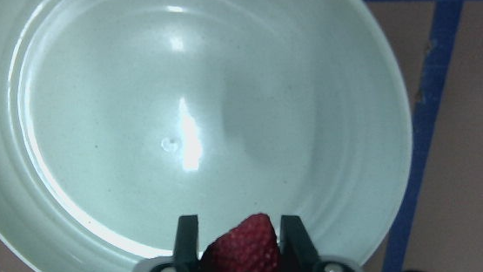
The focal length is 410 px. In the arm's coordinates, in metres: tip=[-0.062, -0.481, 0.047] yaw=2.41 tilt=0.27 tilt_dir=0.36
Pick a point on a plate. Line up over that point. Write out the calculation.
Plate: at (136, 81)
Spot straight below the gripper: (240, 240)
Error right in the picture ≈ -0.050 m
Error up in the picture ≈ 0.051 m
Picture right, in the arm's axes = (cos(yaw), sin(yaw)) = (cos(2.41), sin(2.41)) = (-0.744, 0.668)
Picture up, in the arm's axes = (-sin(yaw), cos(yaw)) = (-0.668, -0.744)
Move = error right * picture right + error up * picture up = -0.050 * (-0.744, 0.668) + 0.051 * (-0.668, -0.744) = (0.003, -0.071) m
Goal = tip + move = (-0.062, -0.481) + (0.003, -0.071) = (-0.059, -0.552) m
Distance to move = sqrt(0.003^2 + (-0.071)^2) = 0.071 m
Lined up before moving (within 0.02 m)? 0.071 >= 0.02, so no
